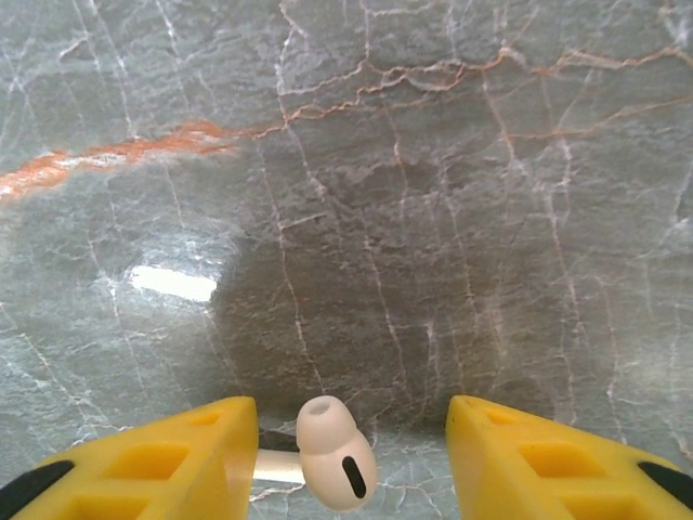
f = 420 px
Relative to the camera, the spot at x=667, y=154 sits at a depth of 7 centimetres.
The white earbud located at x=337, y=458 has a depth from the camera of 8 centimetres.
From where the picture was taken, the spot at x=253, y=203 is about 8 centimetres away.
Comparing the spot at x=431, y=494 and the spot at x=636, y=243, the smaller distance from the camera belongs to the spot at x=636, y=243.
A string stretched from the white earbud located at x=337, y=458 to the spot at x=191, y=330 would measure 4 centimetres.
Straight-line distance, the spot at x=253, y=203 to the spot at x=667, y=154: 7 centimetres.
